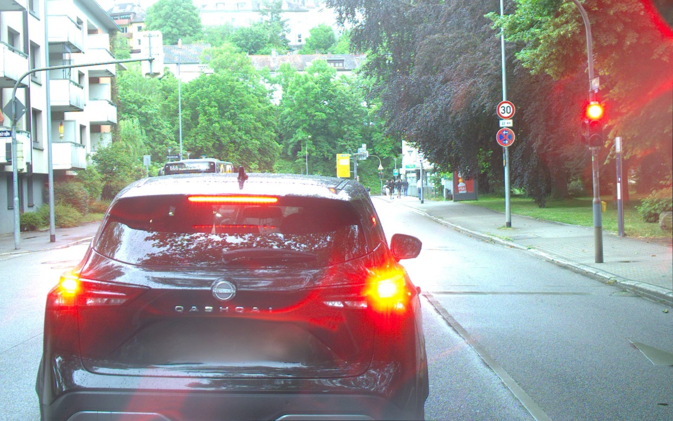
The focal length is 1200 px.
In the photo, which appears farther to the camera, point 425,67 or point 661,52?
point 425,67

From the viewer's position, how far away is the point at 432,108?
56276 millimetres

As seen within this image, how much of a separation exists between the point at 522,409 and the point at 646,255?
17.5 m

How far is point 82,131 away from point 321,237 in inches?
2006

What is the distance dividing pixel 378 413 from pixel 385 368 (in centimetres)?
20

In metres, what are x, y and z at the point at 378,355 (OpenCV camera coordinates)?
(0.19, 0.62, 5.05)

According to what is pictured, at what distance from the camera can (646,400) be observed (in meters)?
8.88

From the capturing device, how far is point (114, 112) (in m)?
65.6

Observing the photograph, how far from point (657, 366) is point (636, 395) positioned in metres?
1.60

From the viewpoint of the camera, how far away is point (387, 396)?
5.19 metres

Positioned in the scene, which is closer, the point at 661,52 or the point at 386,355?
the point at 386,355

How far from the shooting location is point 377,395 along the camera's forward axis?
5197mm

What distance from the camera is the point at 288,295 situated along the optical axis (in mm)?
5071

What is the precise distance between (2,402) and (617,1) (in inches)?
1048

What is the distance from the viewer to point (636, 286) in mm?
19023

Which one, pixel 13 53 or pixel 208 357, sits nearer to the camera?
pixel 208 357

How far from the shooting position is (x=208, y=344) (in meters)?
5.13

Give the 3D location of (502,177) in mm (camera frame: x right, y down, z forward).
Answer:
(9828, -1652, 69959)

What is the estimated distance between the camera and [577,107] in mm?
52318

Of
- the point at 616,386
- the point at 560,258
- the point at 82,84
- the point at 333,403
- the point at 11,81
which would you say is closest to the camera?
the point at 333,403

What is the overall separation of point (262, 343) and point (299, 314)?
0.20 metres

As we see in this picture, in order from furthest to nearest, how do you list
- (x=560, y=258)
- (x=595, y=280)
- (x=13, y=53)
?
(x=13, y=53) → (x=560, y=258) → (x=595, y=280)

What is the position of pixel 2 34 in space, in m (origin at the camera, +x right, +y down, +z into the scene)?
(-11.96, -6.16, 43.32)
